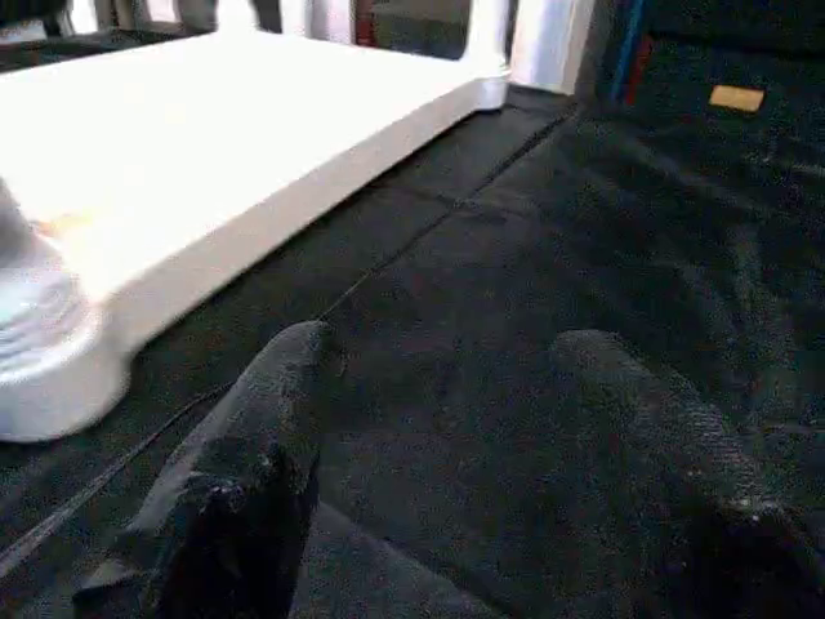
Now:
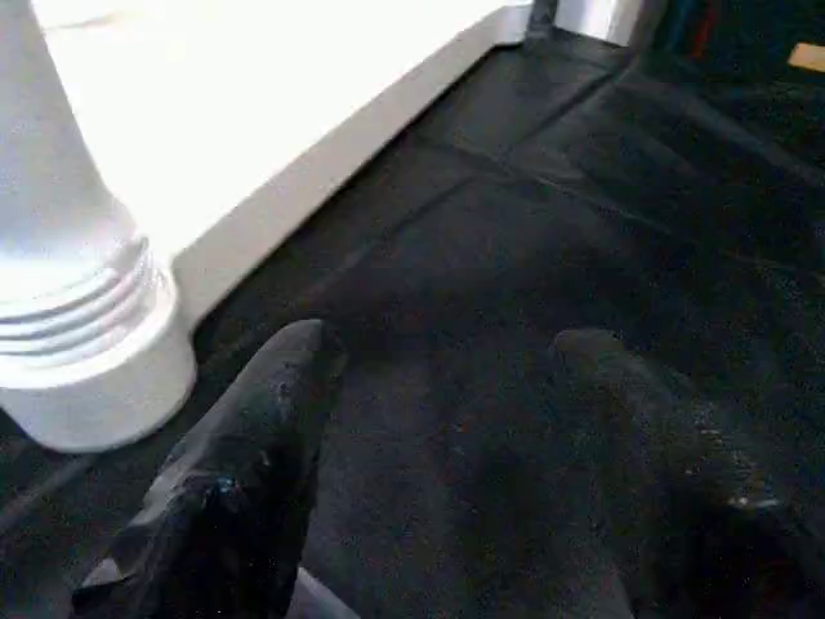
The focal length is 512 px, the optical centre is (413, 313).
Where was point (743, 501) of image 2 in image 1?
on the gripper
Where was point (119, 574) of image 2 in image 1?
on the gripper
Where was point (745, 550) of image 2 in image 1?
on the gripper
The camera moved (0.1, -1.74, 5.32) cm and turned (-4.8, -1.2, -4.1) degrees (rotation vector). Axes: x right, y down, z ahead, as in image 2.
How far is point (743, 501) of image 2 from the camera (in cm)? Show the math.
In image 1: it moves with the camera, so can't triangulate
Estimated depth ≈ 6.1 cm
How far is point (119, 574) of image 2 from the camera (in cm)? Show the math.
In image 1: it moves with the camera, so can't triangulate
Estimated depth ≈ 5.1 cm
